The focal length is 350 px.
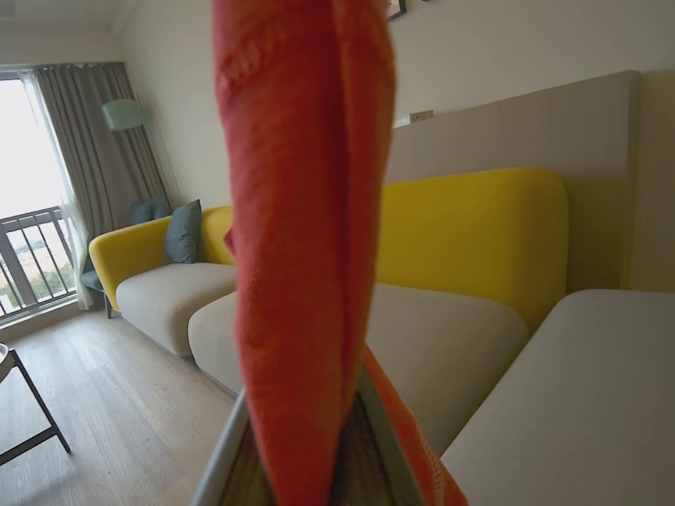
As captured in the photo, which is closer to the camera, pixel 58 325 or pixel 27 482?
pixel 27 482

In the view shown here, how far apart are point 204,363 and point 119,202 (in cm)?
224.3

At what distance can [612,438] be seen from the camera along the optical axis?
52.5 centimetres

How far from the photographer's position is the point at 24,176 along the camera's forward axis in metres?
2.558

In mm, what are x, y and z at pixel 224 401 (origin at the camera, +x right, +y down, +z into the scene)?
(-411, 543, 1237)

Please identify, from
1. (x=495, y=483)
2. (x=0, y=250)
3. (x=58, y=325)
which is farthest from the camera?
(x=0, y=250)

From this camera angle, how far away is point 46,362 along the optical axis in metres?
1.599

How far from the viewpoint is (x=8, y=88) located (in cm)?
242.0

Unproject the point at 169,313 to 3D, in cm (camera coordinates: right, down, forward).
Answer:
(-72.1, 26.3, 143.7)

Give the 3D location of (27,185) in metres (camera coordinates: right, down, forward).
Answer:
(-2.525, -0.550, 2.584)

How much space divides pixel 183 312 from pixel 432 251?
1024 mm

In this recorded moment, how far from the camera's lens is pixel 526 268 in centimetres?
99.0

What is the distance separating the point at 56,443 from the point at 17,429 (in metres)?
0.223

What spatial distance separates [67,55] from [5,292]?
1.890 metres

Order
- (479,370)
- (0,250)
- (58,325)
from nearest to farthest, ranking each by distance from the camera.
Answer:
(479,370) → (58,325) → (0,250)

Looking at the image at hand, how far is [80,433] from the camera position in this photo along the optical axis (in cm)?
111.9

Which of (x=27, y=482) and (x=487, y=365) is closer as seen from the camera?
(x=487, y=365)

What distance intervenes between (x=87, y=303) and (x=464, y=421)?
8.668 feet

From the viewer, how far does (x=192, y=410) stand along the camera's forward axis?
1202 mm

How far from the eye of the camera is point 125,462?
0.997 meters

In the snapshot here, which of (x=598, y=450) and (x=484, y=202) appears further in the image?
(x=484, y=202)

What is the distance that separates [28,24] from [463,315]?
3.380 m

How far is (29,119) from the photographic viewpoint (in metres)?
2.550
